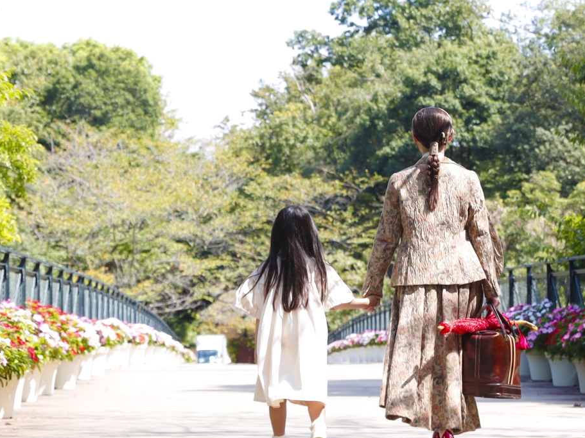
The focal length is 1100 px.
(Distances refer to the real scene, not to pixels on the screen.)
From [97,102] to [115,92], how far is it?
1082 millimetres

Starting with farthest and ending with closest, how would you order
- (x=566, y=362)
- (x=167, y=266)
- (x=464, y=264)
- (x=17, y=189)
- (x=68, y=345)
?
(x=167, y=266), (x=17, y=189), (x=566, y=362), (x=68, y=345), (x=464, y=264)

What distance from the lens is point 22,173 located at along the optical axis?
18.3 metres

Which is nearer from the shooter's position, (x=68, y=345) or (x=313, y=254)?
(x=313, y=254)

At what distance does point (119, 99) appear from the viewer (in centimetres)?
4589

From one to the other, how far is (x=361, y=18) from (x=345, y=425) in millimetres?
45785

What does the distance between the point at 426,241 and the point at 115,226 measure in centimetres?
2637

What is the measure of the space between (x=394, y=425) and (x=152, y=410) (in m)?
2.53

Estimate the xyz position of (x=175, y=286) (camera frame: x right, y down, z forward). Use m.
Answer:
(-3.59, 2.08, 34.21)

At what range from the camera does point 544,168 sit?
110 ft

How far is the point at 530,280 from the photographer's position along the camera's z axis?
1514 cm

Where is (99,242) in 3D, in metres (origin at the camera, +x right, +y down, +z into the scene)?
(-5.38, 0.64, 31.10)

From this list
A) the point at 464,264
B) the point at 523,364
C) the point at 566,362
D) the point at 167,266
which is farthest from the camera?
the point at 167,266

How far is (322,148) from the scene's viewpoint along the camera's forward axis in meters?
39.9

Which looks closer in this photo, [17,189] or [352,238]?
[17,189]

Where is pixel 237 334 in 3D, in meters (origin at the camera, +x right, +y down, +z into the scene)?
(-2.53, 5.32, 50.98)

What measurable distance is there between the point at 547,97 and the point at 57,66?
831 inches

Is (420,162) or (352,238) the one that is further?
(352,238)

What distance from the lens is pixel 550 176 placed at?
102 feet

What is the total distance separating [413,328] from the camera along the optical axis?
210 inches

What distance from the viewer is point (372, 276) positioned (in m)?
5.51

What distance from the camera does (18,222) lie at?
31076 millimetres

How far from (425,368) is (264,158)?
1397 inches
